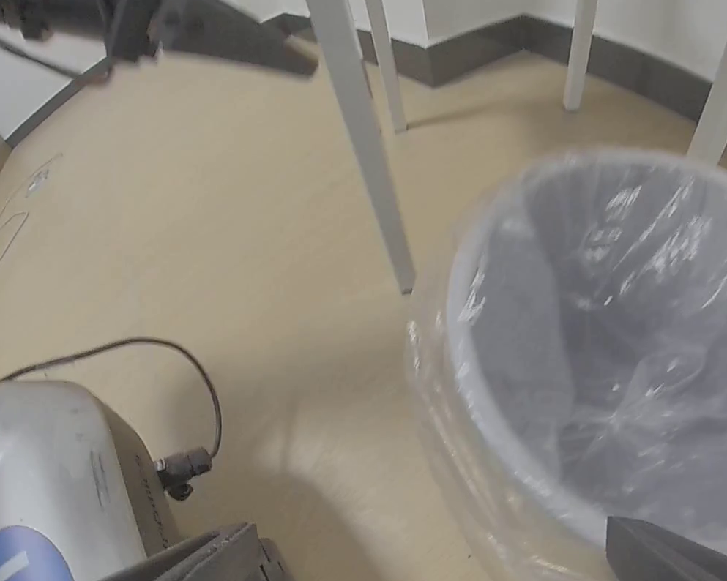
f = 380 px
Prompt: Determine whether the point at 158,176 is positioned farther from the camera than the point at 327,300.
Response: Yes.

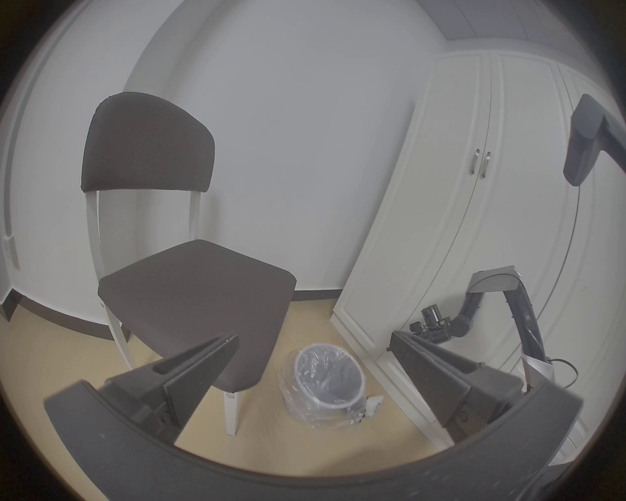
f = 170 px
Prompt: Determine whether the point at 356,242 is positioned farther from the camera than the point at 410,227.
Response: Yes.

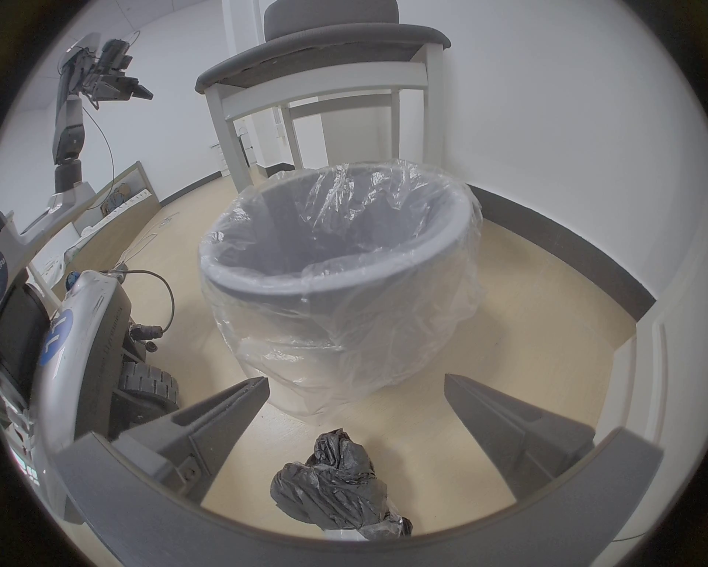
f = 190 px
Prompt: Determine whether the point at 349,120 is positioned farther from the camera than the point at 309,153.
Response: No.

